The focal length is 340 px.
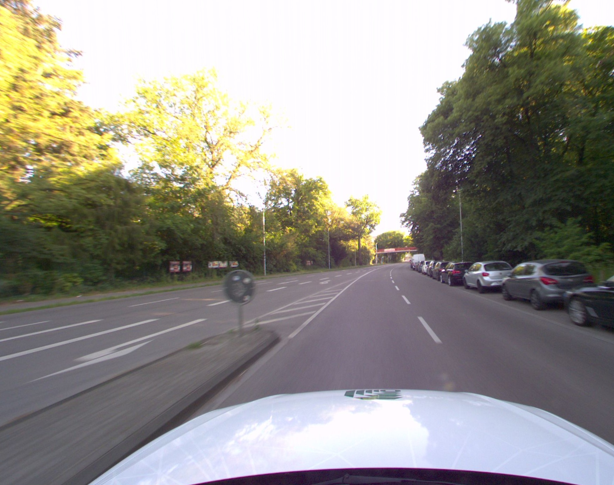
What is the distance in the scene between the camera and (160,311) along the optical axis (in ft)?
42.5

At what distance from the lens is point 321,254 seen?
6985 centimetres

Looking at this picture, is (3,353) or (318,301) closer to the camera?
(3,353)

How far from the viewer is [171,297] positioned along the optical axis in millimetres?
18611

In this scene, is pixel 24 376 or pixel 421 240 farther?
pixel 421 240

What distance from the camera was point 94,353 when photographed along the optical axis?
7045 mm

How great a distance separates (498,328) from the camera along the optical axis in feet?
23.1

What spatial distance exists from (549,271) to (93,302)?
711 inches

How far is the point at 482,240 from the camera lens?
2985 cm

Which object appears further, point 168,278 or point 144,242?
point 168,278

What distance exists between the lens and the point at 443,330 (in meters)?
7.11

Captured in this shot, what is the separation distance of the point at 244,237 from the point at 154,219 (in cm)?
1229

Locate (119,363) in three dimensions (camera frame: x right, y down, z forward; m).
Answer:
(-2.92, 1.94, 6.05)

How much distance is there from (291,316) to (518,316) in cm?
643

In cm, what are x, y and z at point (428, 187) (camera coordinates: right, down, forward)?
(845, -375, 2276)

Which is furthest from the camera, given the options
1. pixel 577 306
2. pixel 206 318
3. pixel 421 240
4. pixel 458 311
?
pixel 421 240

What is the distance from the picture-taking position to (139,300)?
17.7m

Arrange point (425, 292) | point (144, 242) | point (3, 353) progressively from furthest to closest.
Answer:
point (144, 242)
point (425, 292)
point (3, 353)

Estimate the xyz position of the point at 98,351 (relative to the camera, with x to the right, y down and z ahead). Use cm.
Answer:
(-375, 201, 707)

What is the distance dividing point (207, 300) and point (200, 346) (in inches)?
397

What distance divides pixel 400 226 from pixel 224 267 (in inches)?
1819

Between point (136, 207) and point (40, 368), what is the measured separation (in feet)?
59.8

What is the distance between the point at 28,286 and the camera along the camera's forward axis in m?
21.0
